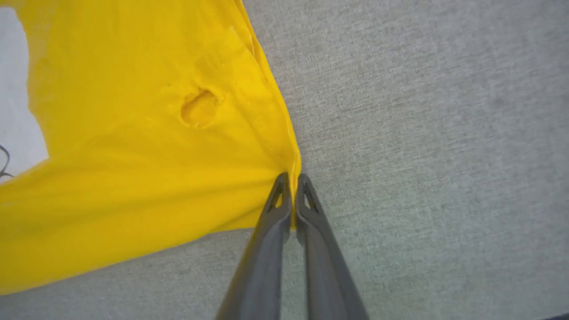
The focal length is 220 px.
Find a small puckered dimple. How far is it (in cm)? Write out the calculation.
Pixel: (198, 106)
Endpoints: (188, 124), (211, 92)
Span in the image = √((211 - 188)² + (124 - 92)²) = 39 px
Actual span ≈ 1.9 cm
Distance from the camera = focal length · actual span / span in the image = 220 · 1.9 / 39 = 10.7 cm
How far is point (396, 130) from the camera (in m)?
0.093
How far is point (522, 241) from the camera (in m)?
0.089
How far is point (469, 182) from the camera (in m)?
0.090
